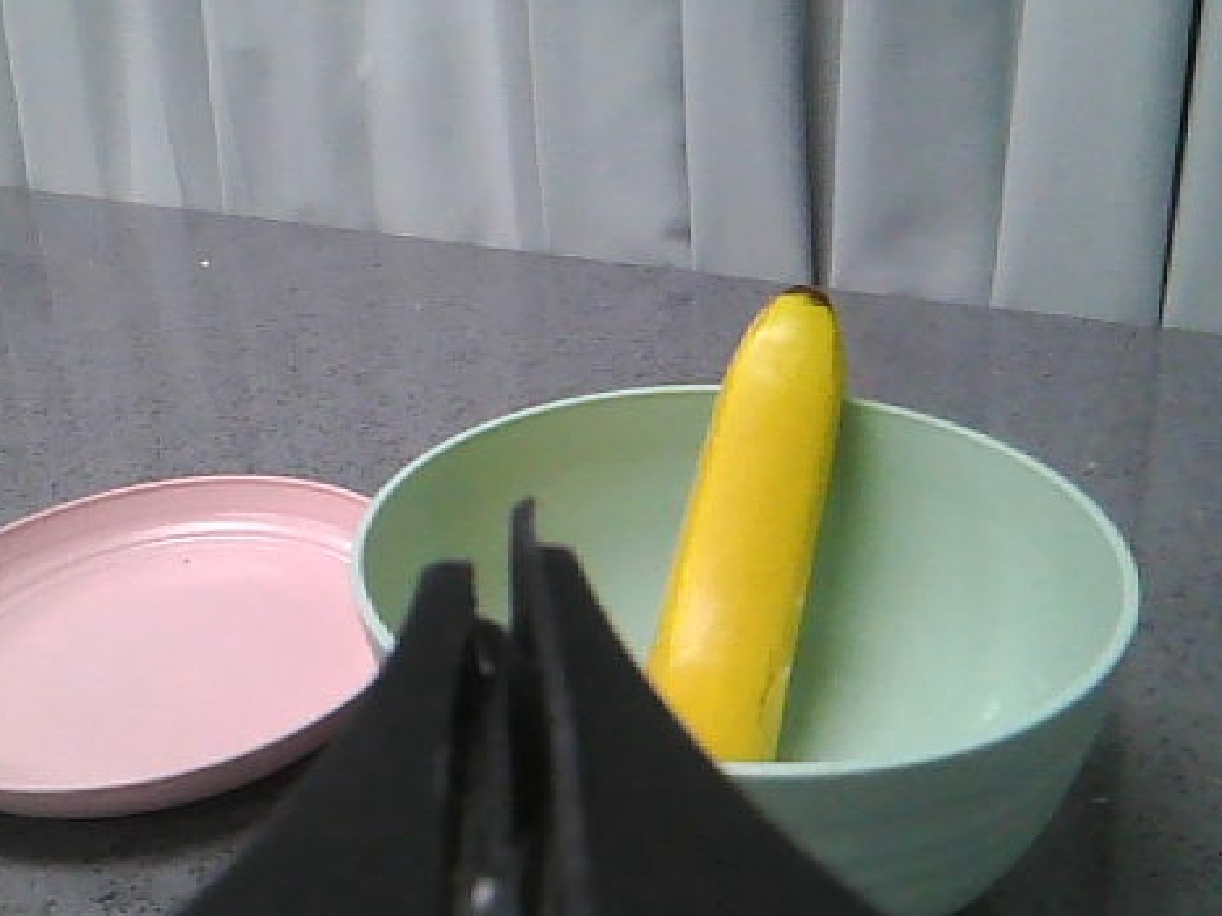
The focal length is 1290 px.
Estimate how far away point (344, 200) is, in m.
1.034
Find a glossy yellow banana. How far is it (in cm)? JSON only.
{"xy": [723, 652], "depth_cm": 36.6}
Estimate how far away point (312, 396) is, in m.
0.708
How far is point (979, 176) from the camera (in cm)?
77.7
